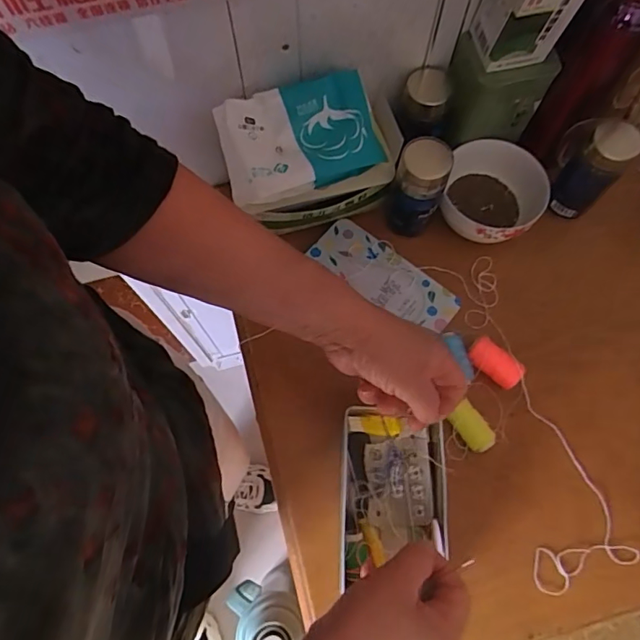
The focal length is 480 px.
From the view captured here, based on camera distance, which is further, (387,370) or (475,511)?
(475,511)

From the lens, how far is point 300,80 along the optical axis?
443 mm

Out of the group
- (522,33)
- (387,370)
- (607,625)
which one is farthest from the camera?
(607,625)

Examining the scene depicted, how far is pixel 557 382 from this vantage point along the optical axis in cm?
48.4

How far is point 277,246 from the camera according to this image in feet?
1.02

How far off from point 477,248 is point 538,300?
0.08 metres

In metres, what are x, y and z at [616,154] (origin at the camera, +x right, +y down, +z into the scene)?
(0.279, -0.156, 0.455)

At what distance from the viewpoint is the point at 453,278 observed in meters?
0.53

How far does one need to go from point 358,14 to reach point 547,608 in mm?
536

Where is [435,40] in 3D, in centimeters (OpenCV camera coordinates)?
(10.9, -26.5, 45.9)

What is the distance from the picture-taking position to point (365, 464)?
0.44 metres

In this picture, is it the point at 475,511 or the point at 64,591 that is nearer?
the point at 64,591

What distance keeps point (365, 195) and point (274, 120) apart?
0.12 m

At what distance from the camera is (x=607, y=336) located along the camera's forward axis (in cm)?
50.4

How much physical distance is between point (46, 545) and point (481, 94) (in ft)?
1.55

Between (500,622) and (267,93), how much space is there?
506 millimetres

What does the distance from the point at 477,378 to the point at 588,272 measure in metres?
0.18

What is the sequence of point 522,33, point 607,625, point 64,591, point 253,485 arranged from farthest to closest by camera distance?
point 253,485
point 607,625
point 522,33
point 64,591

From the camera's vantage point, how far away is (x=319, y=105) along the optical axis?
0.44m

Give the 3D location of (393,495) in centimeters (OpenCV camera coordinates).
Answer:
(6.7, 16.0, 44.2)

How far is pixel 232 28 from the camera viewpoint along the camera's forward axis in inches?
15.30

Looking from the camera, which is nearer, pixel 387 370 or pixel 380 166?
pixel 387 370

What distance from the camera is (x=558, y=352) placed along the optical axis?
495mm
